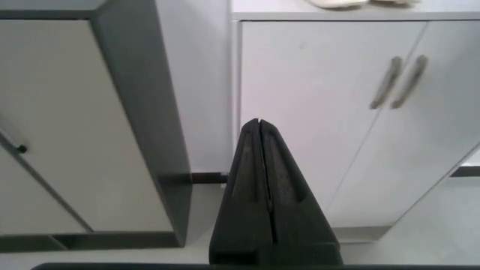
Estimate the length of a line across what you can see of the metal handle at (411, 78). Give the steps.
True size ≈ 9.1 cm
Opposite edges: (395, 108), (425, 56)
Size in pixels = √((425 - 395)² + (108 - 56)²) = 60 px
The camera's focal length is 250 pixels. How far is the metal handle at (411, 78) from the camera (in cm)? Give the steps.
Depth = focal length × true size / size in pixels = 250 × 9.1 / 60 = 37.9 cm
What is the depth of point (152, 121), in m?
0.524
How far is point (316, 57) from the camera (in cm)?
34.9
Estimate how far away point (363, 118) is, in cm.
42.7
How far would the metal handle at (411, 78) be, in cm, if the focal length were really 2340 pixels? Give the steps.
Depth = focal length × true size / size in pixels = 2340 × 9.1 / 60 = 354.9 cm
